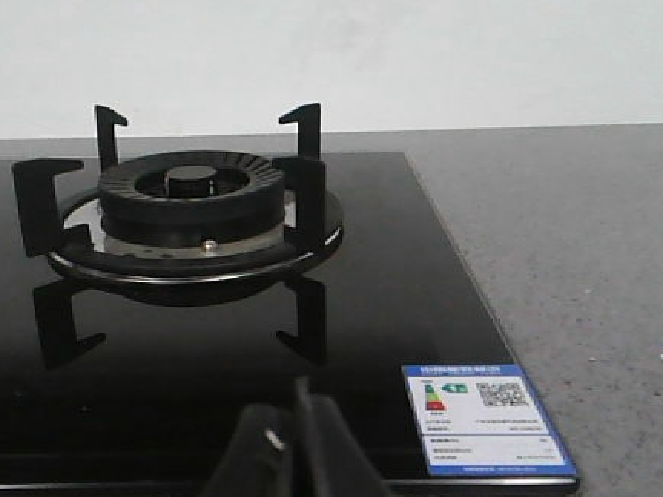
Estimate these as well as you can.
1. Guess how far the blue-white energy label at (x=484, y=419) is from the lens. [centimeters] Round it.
27 cm
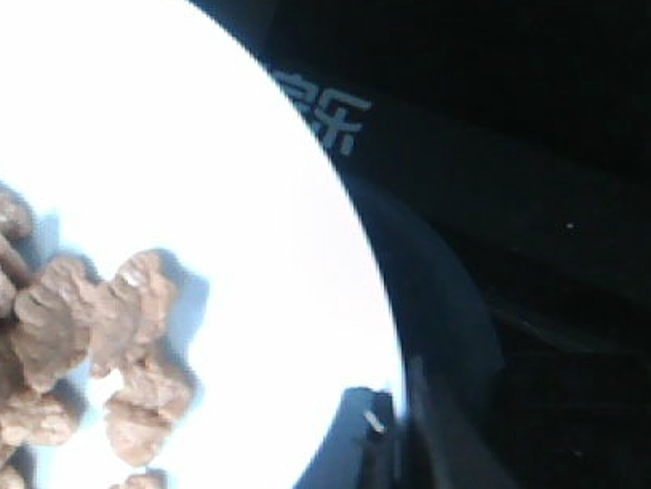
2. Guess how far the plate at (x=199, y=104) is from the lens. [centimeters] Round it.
13 cm
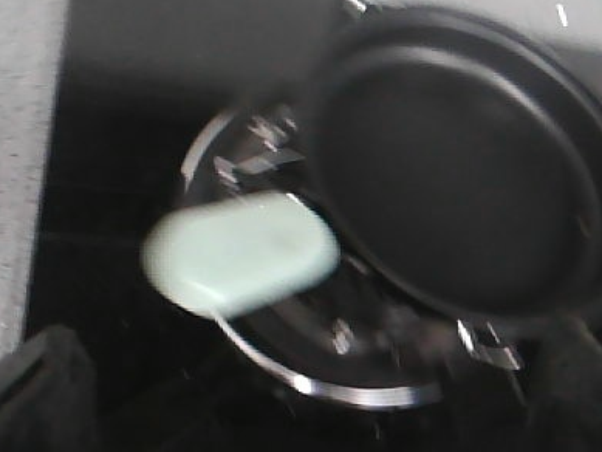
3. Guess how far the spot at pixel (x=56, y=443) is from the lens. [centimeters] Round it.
10 cm
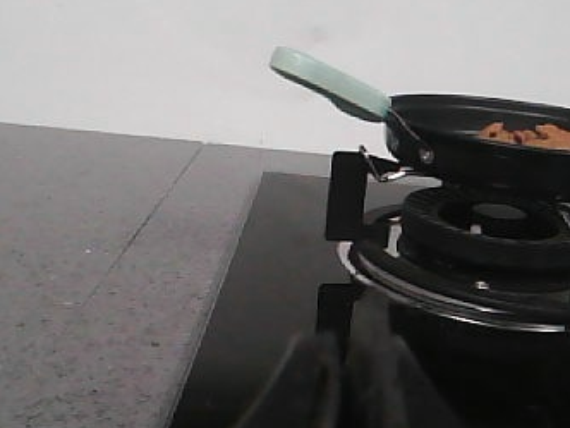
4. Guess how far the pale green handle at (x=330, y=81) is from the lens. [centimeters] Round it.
38 cm
